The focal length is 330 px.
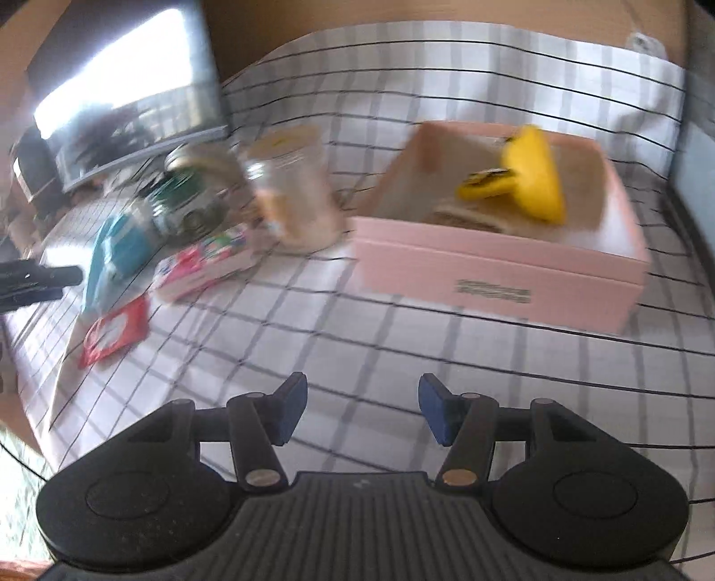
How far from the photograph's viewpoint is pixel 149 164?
50.0 cm

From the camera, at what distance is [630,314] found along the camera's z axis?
18.4cm

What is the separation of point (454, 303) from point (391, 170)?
0.12 m

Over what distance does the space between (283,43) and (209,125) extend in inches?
6.66

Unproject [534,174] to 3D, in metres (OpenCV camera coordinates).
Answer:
(0.145, -0.101, 0.227)

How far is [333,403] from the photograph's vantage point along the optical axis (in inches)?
7.78

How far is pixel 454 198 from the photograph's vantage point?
0.31m

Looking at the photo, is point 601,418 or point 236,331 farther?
point 236,331

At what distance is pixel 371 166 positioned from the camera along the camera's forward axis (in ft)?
1.23

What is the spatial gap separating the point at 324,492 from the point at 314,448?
140mm

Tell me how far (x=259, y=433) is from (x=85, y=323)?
14.91 inches

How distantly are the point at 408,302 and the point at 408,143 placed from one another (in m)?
0.16

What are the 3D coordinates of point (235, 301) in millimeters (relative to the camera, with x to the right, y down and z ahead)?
(-107, 2, 276)

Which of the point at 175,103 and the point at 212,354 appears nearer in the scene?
the point at 212,354

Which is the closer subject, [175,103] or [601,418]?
[601,418]

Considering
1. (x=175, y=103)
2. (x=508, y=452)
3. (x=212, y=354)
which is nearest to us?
(x=508, y=452)

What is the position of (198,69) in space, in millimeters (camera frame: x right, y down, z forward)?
(-195, -280, 296)

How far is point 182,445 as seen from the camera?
0.204 feet

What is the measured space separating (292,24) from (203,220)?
1.002 ft

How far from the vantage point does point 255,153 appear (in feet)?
0.81

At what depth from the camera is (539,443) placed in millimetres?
62

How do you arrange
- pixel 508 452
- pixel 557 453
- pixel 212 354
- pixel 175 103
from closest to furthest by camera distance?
pixel 557 453 < pixel 508 452 < pixel 212 354 < pixel 175 103

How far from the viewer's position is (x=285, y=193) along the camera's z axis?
256 mm
